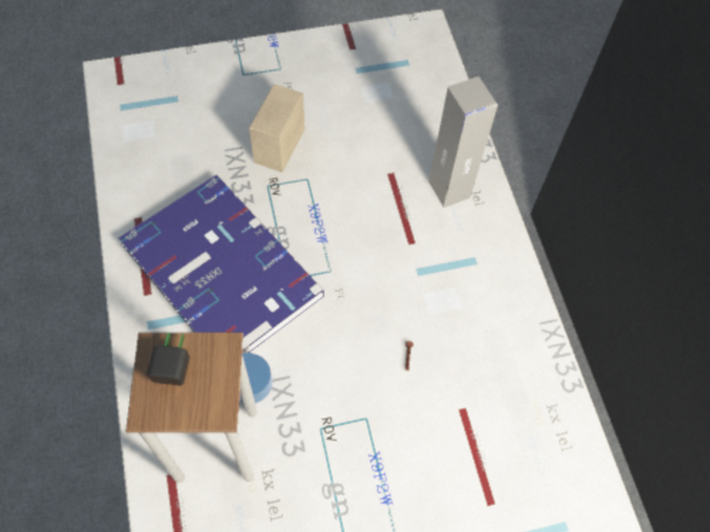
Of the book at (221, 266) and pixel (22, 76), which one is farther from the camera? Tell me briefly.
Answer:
Pixel (22, 76) is further away.
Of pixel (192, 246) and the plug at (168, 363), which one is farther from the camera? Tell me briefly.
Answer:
Pixel (192, 246) is further away.
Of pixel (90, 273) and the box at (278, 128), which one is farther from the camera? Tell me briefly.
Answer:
Pixel (90, 273) is further away.
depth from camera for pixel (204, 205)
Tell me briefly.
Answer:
41.1 inches or so.
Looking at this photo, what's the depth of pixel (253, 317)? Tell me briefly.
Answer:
The camera is 38.2 inches from pixel (253, 317).
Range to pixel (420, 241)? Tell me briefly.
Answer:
Its depth is about 41.3 inches.
